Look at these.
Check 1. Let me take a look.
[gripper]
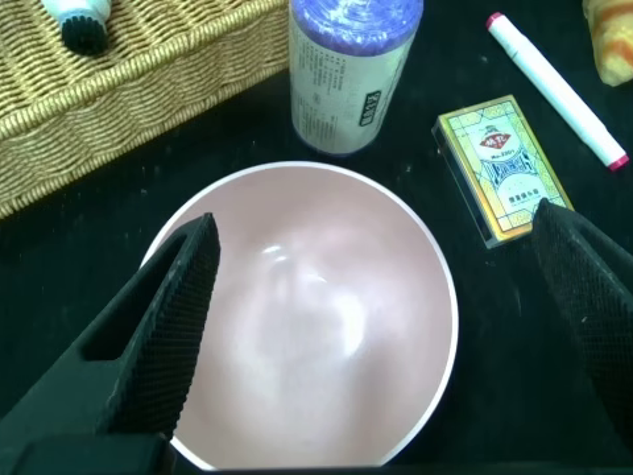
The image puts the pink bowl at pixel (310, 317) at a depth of 258 millimeters.
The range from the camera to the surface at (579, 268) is 93 millimeters.
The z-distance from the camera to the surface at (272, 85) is 311 millimeters.
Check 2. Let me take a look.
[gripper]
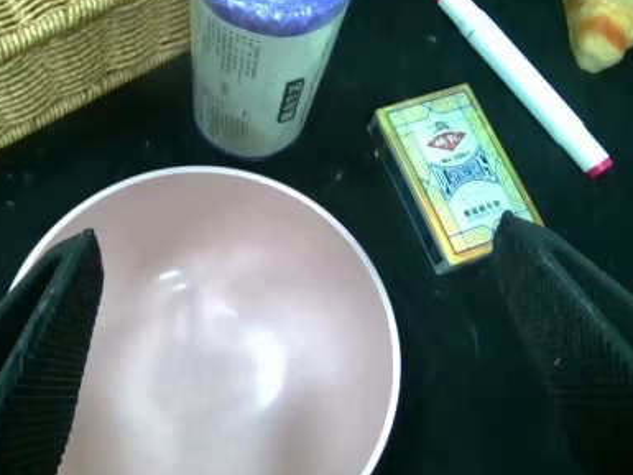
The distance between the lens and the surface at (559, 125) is 335 millimeters.
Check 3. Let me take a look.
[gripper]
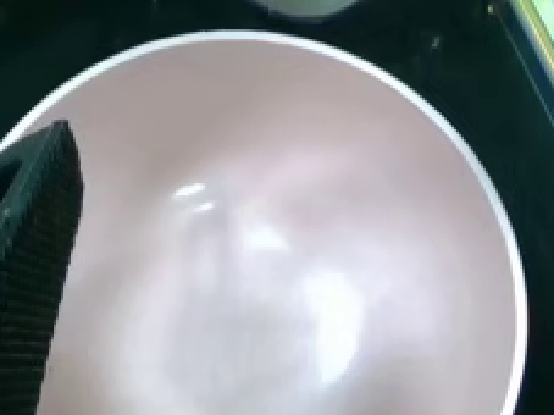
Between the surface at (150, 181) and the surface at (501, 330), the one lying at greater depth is the surface at (150, 181).
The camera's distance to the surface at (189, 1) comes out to 299 millimeters.
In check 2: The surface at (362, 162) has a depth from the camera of 312 millimeters.
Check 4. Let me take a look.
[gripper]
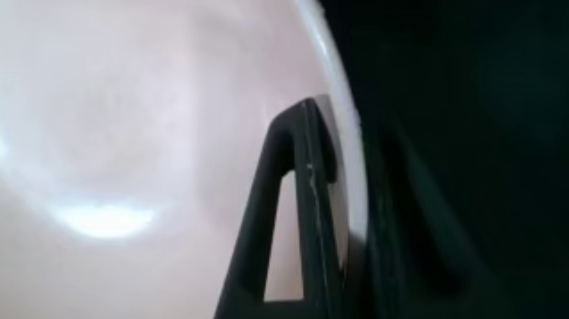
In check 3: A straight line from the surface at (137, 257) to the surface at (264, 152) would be 54 millimeters long.
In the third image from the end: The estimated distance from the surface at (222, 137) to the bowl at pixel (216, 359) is 115 millimeters.
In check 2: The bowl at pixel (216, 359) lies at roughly 252 millimeters from the camera.
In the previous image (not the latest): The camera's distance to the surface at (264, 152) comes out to 258 millimeters.
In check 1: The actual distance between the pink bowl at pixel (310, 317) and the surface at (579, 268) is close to 181 millimeters.
